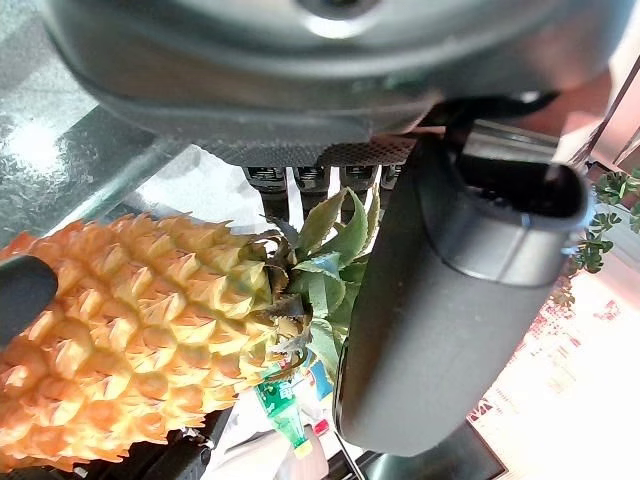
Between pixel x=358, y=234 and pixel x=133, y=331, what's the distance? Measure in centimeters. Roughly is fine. ~8 cm.
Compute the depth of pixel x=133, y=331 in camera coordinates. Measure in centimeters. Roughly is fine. ~9 cm.
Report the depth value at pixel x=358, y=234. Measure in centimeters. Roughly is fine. ~11 cm.
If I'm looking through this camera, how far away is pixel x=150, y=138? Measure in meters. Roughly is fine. ~0.25 m.
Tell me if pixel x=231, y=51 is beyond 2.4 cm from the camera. Yes.
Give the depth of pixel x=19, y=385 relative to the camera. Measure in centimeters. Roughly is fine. ~9 cm.
